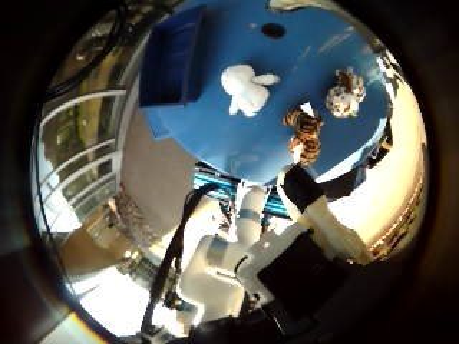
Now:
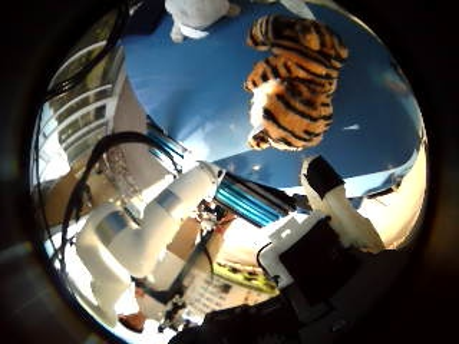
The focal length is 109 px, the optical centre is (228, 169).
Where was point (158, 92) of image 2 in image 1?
[219, 148]
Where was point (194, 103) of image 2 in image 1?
[252, 153]
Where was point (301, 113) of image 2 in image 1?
[312, 151]
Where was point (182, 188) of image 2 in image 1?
[252, 205]
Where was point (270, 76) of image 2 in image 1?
[300, 142]
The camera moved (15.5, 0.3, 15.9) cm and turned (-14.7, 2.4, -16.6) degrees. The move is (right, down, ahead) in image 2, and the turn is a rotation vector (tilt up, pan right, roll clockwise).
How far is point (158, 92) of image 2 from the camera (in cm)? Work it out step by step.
Match in image 1: (219, 148)
Lens distortion: too large to triangulate
Estimated depth ≈ 19.6 cm
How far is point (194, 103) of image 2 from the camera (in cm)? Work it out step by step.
Match in image 1: (252, 153)
Lens distortion: too large to triangulate
Estimated depth ≈ 18.3 cm
